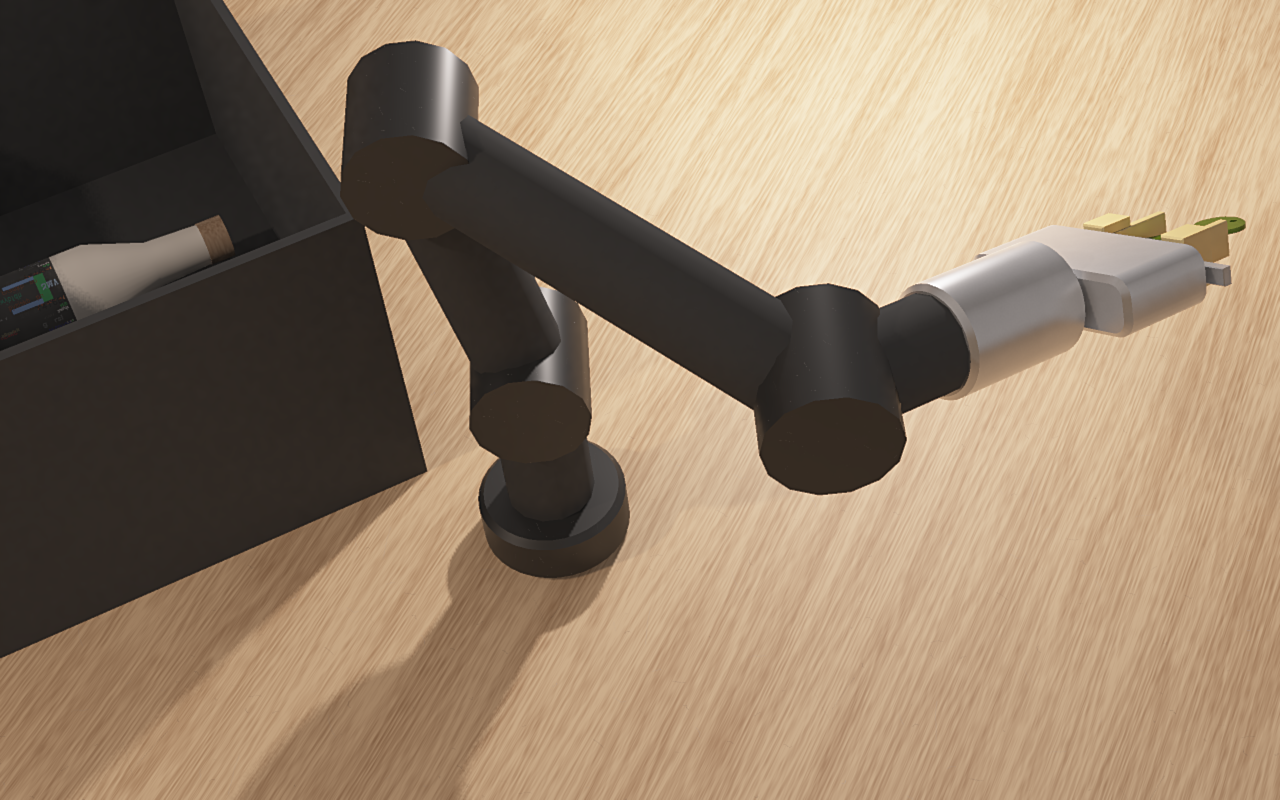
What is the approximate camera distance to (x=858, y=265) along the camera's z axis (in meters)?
1.391

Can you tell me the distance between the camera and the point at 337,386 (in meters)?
1.215

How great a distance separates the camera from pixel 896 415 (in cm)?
93.7

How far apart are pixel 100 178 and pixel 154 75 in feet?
0.304

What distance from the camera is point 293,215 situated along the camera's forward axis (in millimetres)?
1339

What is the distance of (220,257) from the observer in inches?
55.59

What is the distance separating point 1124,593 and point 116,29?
79.5 centimetres

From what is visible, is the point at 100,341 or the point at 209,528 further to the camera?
the point at 209,528

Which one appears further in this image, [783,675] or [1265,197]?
[1265,197]

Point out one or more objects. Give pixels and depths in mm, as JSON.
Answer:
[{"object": "bottle", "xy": [101, 278], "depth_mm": 1370}]

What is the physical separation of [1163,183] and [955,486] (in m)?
0.312

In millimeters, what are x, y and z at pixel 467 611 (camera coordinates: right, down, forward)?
(-103, 126, 1223)

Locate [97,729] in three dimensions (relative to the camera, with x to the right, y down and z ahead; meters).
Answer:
(-0.315, 0.191, 1.189)

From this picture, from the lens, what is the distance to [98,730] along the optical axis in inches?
46.80

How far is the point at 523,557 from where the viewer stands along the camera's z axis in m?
1.220

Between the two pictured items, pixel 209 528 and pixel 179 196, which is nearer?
pixel 209 528

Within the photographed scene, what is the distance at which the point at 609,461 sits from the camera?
1.246 m

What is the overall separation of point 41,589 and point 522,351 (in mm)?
335
